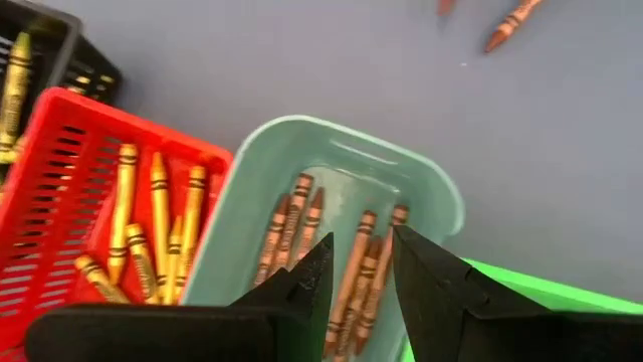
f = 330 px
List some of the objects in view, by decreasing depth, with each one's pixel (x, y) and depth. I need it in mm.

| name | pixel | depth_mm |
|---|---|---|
| yellow crayon | [17, 71] | 222 |
| yellow crayon | [128, 153] | 210 |
| yellow crayon | [85, 264] | 209 |
| yellow crayon | [159, 178] | 208 |
| yellow crayon | [137, 241] | 205 |
| yellow crayon | [197, 183] | 204 |
| yellow crayon | [174, 247] | 201 |
| teal plastic bin | [359, 172] | 195 |
| brown crayon | [304, 182] | 195 |
| brown crayon | [275, 228] | 195 |
| brown crayon | [367, 224] | 190 |
| red plastic basket | [56, 207] | 189 |
| brown crayon | [505, 29] | 188 |
| brown crayon | [369, 263] | 188 |
| brown crayon | [364, 327] | 186 |
| black plastic basket | [61, 56] | 168 |

